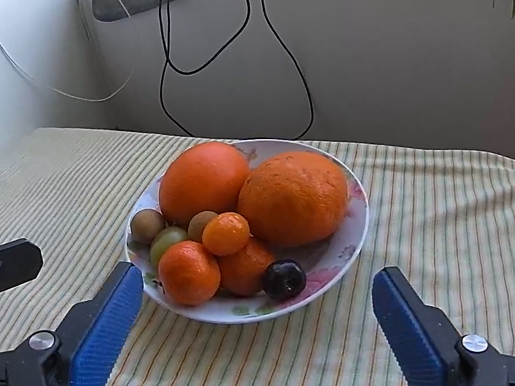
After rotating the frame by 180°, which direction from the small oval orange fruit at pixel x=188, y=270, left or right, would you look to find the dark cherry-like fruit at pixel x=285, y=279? left
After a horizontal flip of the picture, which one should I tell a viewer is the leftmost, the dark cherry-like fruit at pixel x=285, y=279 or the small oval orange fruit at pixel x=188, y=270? the dark cherry-like fruit
